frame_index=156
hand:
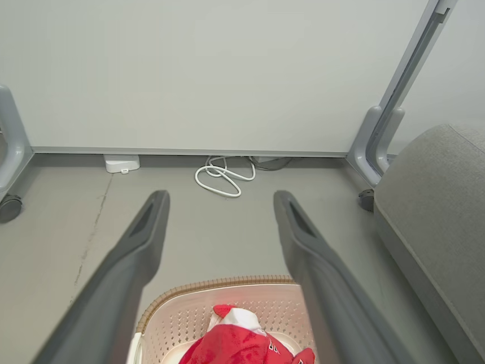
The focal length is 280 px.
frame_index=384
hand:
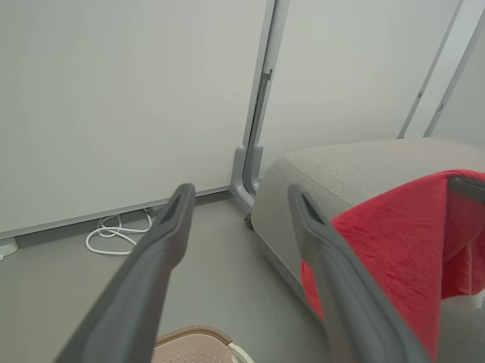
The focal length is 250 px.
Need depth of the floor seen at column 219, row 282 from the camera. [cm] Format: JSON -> {"result_cm": 67}
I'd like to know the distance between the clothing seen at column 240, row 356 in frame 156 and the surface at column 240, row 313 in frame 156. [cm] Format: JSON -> {"result_cm": 4}
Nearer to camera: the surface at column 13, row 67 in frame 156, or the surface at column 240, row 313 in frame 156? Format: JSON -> {"result": "surface at column 240, row 313 in frame 156"}
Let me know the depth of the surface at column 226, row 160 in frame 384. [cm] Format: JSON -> {"result_cm": 87}
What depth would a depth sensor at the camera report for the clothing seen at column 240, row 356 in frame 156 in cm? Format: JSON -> {"result_cm": 31}
